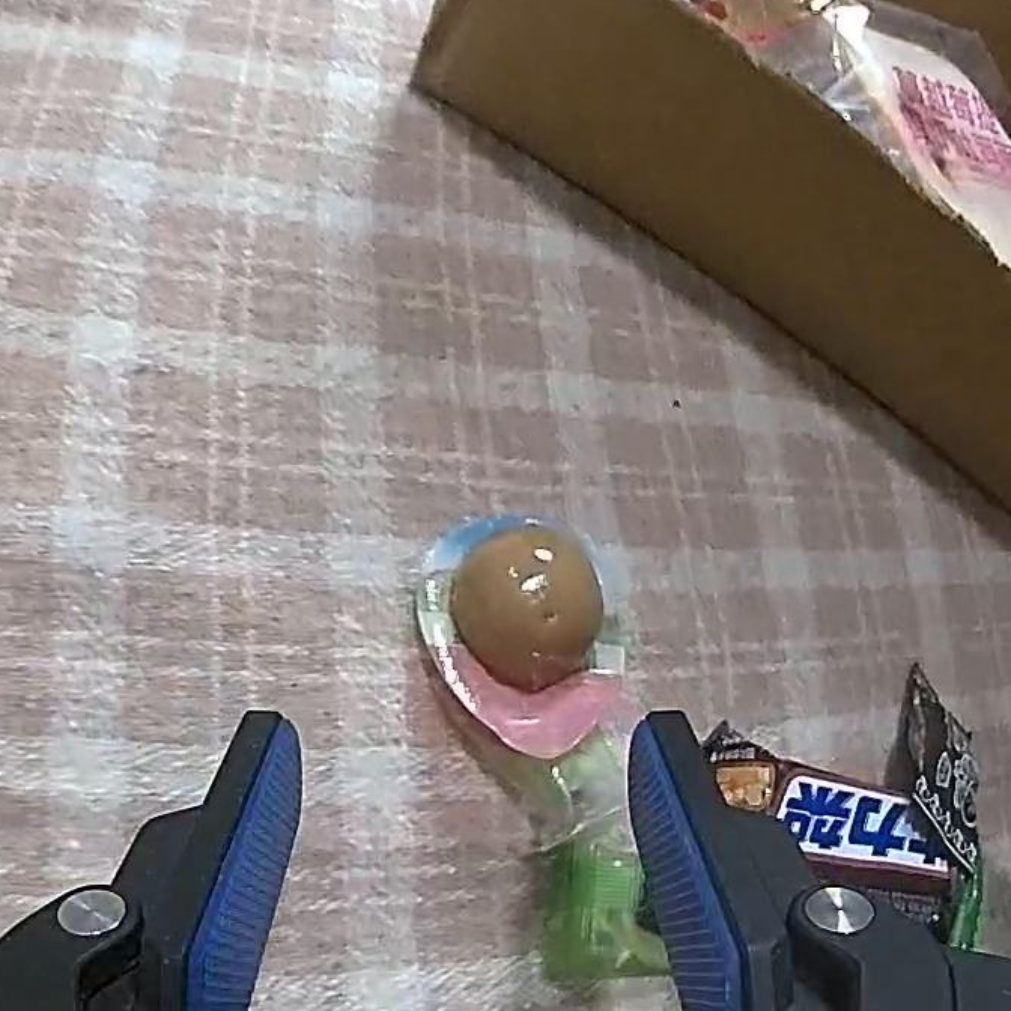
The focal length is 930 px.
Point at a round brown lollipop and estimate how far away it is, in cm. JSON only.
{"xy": [528, 607], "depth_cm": 15.5}
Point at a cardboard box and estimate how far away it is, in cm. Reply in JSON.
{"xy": [554, 42], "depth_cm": 17.9}
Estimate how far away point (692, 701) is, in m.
0.18
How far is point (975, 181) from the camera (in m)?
0.22
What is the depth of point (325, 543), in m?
0.16
